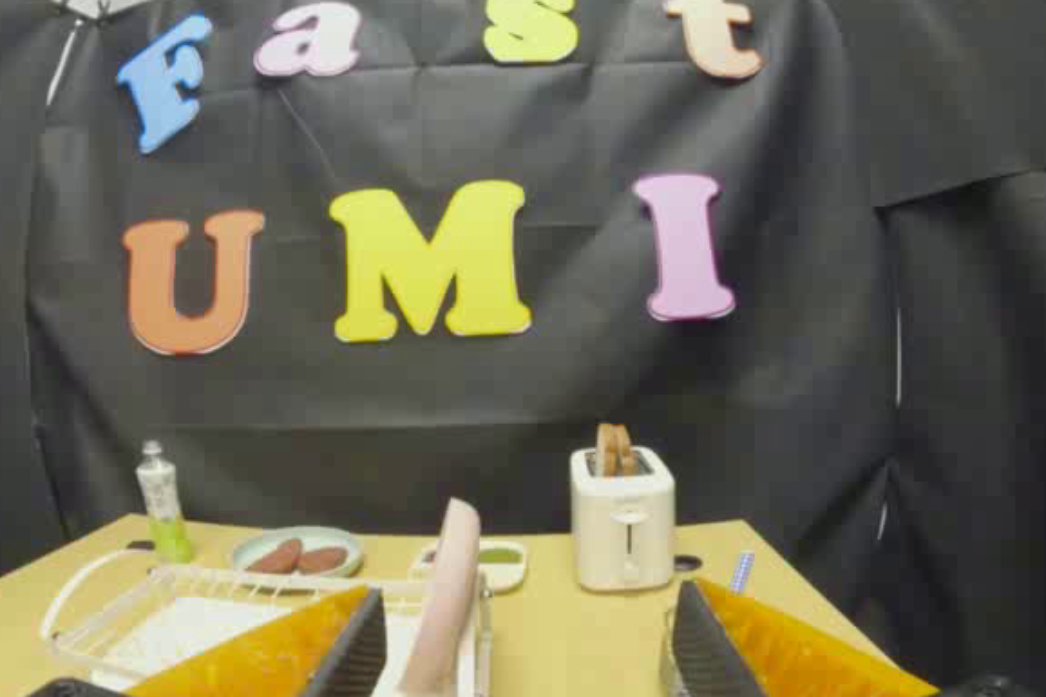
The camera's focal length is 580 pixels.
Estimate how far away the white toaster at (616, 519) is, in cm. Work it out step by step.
Real size ~ 12.1 cm
Edge pixels: (572, 521), (673, 517)
Size in the image = sqrt((673 - 572)**2 + (521 - 517)**2) = 101 px
Distance = focal length * real size / size in the image = 580 * 12.1 / 101 = 69.5 cm
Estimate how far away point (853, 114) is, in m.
0.975
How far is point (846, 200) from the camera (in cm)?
98.2
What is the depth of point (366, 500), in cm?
98.5
